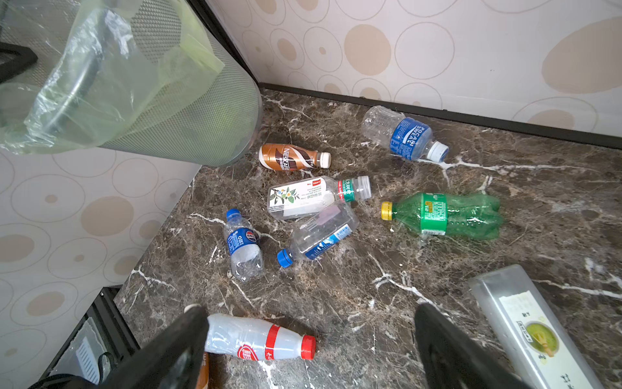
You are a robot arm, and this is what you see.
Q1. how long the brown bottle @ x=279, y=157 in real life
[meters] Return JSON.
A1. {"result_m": 0.16}

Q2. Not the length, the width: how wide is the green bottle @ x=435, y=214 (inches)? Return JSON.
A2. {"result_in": 2}

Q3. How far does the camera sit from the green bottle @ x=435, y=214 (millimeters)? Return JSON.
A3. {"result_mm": 321}

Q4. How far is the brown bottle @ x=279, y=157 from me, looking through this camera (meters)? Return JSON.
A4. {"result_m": 0.48}

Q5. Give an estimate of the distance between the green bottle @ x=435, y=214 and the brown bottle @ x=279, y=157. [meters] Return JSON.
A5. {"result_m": 0.32}

